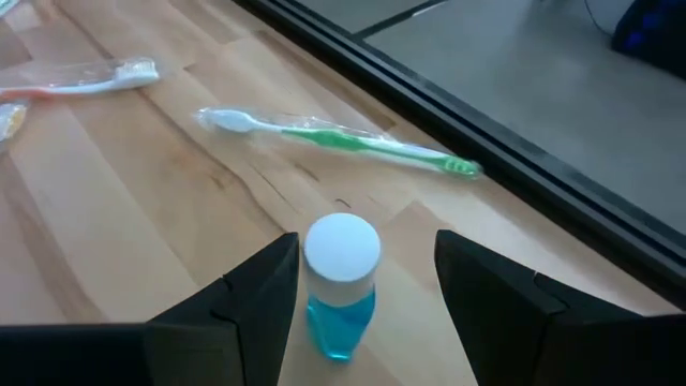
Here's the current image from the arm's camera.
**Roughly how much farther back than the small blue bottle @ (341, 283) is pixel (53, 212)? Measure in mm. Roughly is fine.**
106

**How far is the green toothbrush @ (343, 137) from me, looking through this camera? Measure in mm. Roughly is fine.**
236

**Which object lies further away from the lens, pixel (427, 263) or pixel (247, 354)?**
pixel (427, 263)

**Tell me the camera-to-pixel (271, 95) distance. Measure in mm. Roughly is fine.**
275

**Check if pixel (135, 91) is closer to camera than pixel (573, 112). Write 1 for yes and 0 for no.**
1

